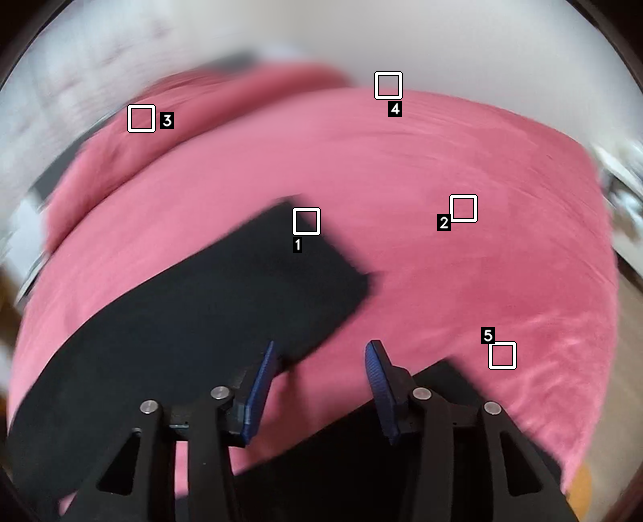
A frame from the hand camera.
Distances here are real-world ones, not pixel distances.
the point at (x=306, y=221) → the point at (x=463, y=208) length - 6.4 inches
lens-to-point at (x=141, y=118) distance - 25.9 inches
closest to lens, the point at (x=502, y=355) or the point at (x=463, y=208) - The point at (x=502, y=355)
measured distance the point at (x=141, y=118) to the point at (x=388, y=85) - 60.7 inches
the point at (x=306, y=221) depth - 9.3 inches
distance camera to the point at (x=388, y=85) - 50.4 inches
